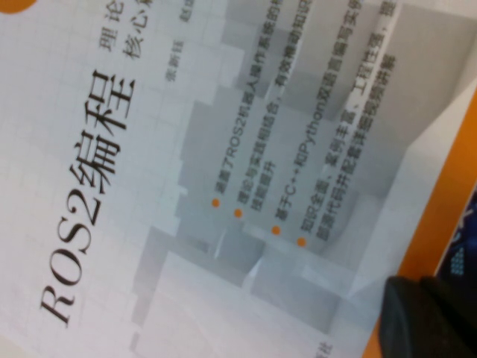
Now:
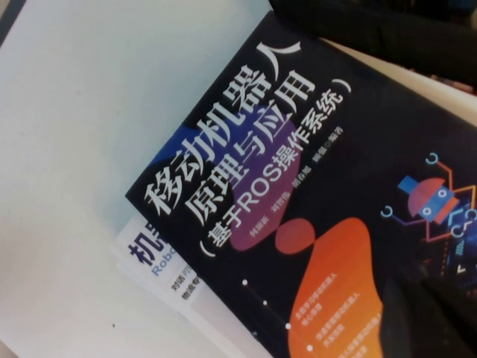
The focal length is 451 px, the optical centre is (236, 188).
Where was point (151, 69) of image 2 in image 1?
out of view
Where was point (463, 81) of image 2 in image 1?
out of view
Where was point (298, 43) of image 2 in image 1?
out of view
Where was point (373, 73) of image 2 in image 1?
out of view
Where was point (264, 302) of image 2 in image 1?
out of view
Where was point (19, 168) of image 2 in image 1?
out of view
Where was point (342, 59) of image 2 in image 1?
out of view
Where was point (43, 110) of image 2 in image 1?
out of view
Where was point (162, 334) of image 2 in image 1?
out of view
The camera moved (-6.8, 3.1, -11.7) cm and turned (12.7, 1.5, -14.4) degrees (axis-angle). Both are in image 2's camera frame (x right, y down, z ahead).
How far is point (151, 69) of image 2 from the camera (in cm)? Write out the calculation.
In image 1: out of view, so can't triangulate
Depth ≈ 44.8 cm
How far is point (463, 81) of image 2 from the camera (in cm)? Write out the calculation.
In image 1: out of view, so can't triangulate
Depth ≈ 28.6 cm
